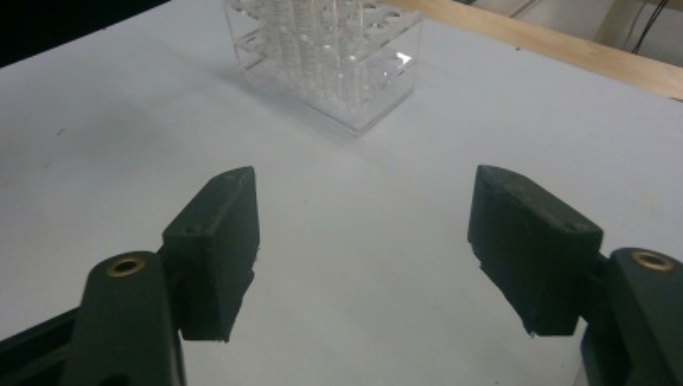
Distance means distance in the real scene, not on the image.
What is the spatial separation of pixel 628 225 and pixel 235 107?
0.315m

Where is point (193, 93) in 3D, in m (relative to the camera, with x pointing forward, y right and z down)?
(0.346, -0.141, -0.094)

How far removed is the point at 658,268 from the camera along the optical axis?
0.214ft

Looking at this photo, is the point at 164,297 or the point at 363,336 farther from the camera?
the point at 363,336

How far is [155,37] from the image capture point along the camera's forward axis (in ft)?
1.365

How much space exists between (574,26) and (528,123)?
6.326 ft

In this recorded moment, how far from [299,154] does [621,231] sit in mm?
229

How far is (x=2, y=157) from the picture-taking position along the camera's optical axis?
29.6cm

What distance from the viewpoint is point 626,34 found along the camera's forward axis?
49.65 inches

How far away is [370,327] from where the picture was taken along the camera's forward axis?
20.3 cm

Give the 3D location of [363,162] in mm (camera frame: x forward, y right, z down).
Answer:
(283, 17, -23)

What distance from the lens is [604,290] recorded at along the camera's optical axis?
6.8cm

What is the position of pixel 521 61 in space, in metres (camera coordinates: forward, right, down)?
(0.363, 0.178, -0.130)

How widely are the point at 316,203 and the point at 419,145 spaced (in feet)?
0.320

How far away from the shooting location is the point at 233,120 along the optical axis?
320 mm

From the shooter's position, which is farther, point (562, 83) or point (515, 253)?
point (562, 83)

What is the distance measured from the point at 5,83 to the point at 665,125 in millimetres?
606

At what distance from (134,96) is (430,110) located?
0.909 ft

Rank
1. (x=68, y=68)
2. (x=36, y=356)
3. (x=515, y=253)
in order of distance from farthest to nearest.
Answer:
(x=68, y=68) > (x=515, y=253) > (x=36, y=356)

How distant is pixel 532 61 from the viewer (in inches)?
14.26

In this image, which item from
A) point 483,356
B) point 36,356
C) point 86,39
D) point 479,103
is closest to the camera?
point 36,356

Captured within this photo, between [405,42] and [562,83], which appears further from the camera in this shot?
[405,42]

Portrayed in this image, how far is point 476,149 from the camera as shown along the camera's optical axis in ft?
0.947
